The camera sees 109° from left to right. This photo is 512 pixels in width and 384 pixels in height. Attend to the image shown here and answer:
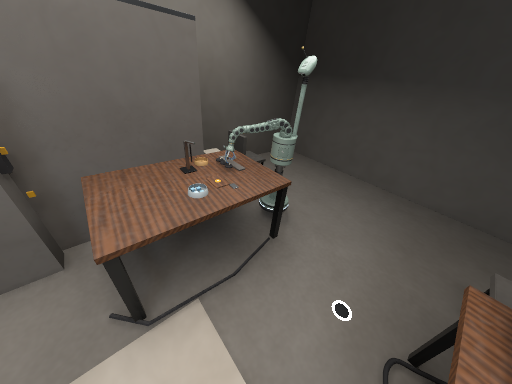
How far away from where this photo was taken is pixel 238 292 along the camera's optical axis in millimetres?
1798

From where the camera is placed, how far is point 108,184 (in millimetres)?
1652

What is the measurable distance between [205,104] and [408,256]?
3928mm

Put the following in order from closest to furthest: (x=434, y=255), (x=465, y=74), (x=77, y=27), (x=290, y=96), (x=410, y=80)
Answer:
(x=77, y=27)
(x=434, y=255)
(x=465, y=74)
(x=410, y=80)
(x=290, y=96)

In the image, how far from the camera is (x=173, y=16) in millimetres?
1714

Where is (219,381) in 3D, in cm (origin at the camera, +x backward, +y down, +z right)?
(-126.0, 128.9, -24.8)

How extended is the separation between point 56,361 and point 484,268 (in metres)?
4.386

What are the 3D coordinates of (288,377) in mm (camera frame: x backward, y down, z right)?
(-1321, 1323, 232)

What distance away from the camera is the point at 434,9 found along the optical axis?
8.830ft

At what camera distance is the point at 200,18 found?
278.2 centimetres

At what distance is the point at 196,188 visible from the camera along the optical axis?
1683mm

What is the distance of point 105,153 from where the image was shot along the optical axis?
73.13 inches

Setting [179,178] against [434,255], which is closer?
[179,178]

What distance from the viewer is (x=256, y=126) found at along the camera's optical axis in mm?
2042

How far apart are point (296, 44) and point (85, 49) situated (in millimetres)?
4075

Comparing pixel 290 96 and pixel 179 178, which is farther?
pixel 290 96

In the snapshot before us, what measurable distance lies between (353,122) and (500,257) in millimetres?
3035

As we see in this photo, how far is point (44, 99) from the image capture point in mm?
1450

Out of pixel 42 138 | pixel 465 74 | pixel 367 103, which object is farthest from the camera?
pixel 367 103

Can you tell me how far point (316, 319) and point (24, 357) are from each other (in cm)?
218.0

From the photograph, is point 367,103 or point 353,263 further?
point 367,103

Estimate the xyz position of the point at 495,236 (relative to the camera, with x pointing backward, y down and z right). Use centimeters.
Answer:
(-288.1, 69.2, 372.4)

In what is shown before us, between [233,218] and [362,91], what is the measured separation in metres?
3.530
